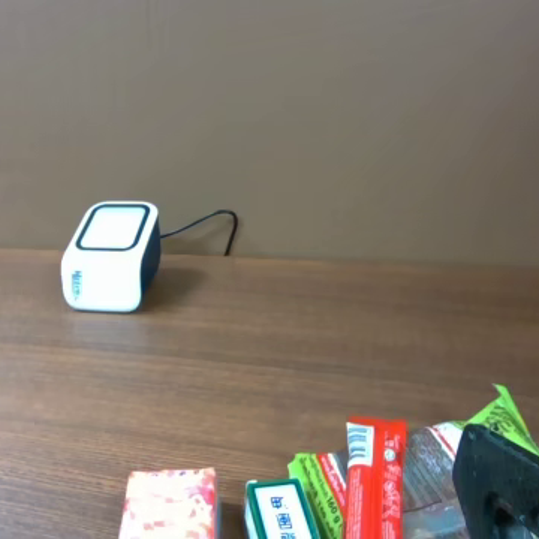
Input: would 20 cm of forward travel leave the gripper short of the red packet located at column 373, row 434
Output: no
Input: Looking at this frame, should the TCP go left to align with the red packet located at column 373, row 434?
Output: no
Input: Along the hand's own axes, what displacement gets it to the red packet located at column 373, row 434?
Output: 8.5 cm right, then 12.8 cm down, then 13.9 cm forward
